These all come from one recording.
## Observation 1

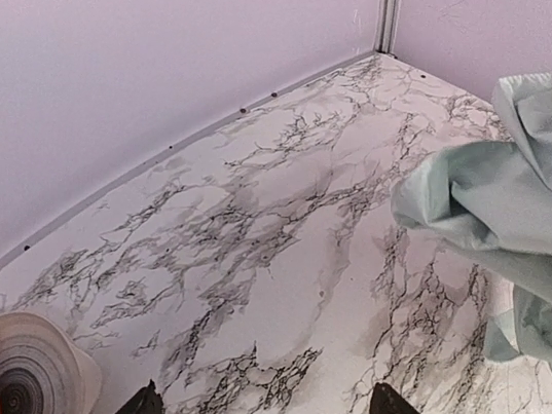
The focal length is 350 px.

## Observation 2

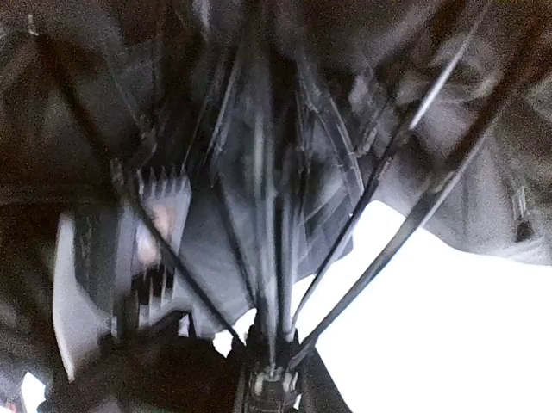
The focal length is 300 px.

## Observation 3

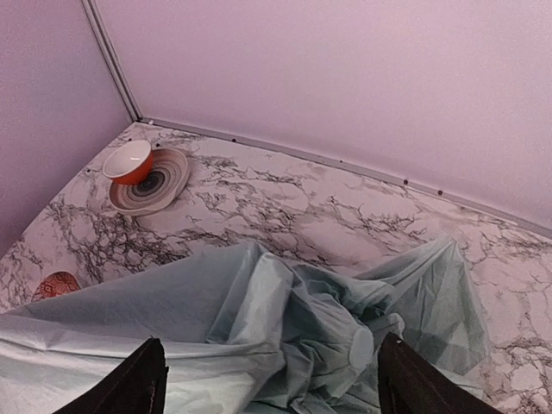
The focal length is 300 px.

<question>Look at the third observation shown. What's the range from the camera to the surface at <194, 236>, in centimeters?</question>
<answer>About 49.5 cm.</answer>
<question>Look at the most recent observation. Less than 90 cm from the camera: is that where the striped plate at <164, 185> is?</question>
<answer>yep</answer>
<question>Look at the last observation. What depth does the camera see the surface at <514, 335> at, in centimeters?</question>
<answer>Close to 28.9 cm.</answer>
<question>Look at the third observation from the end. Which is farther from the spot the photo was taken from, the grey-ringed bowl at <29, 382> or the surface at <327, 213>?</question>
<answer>The surface at <327, 213> is the more distant one.</answer>
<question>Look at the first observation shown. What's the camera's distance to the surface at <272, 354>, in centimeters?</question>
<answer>Estimated at 27.9 cm.</answer>
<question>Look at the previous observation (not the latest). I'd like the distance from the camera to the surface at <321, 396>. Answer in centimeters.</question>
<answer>About 6.1 cm.</answer>
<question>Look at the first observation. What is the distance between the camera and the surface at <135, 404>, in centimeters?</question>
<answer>The camera is 7.5 cm from the surface at <135, 404>.</answer>
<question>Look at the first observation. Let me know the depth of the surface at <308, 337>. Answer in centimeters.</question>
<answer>It's roughly 28.9 cm from the lens.</answer>
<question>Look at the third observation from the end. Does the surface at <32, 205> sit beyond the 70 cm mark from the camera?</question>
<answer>nope</answer>
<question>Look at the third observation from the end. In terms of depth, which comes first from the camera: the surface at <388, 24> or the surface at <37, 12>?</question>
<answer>The surface at <37, 12> is in front.</answer>
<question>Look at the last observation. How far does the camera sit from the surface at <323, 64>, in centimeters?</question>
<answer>44.6 cm, roughly.</answer>
